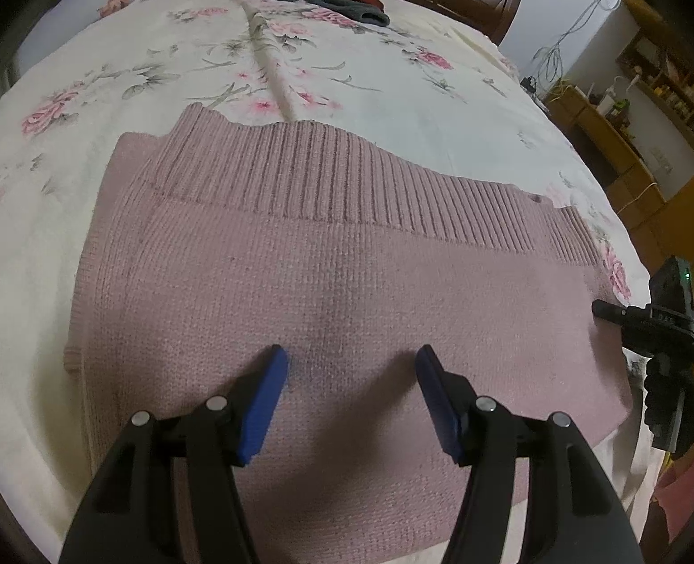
- How far does the camera sit from the floral bedsheet at pixel x=350, y=94? Round it.
- 27 centimeters
- Can you estimate how far the spot at pixel x=473, y=361 is from the pink knit sweater at pixel x=332, y=269? Round it.
- 9 centimeters
- Which is nearer in depth, the spot at pixel x=299, y=200 or the spot at pixel x=520, y=149?
- the spot at pixel x=299, y=200
